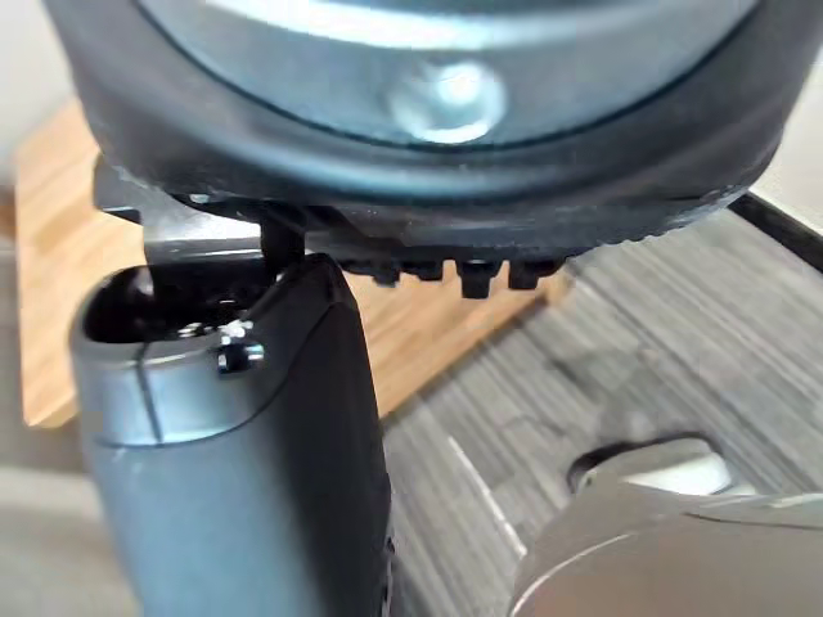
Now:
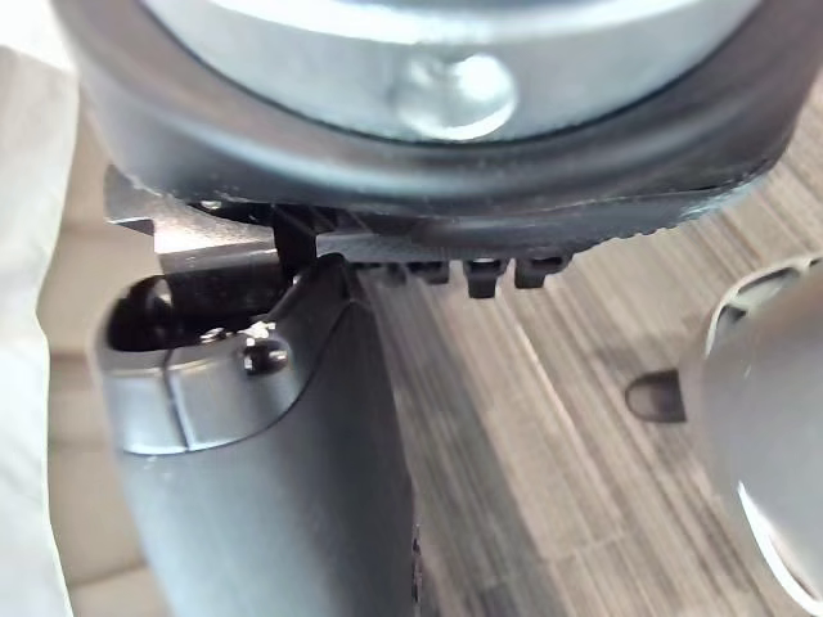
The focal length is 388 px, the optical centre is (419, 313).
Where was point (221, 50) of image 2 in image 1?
moved
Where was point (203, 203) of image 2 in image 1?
moved
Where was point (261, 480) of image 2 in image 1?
moved
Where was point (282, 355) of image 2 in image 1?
moved
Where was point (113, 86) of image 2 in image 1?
moved
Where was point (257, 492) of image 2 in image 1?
moved
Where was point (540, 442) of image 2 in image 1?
out of view
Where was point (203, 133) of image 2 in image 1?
moved
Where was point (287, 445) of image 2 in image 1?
moved
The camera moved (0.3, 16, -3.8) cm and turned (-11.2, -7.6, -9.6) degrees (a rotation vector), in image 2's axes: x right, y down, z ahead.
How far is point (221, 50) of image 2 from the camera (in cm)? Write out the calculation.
In image 1: it moved, so can't triangulate
Depth ≈ 4.5 cm
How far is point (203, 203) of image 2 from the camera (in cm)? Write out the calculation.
In image 1: it moved, so can't triangulate
Depth ≈ 6.0 cm
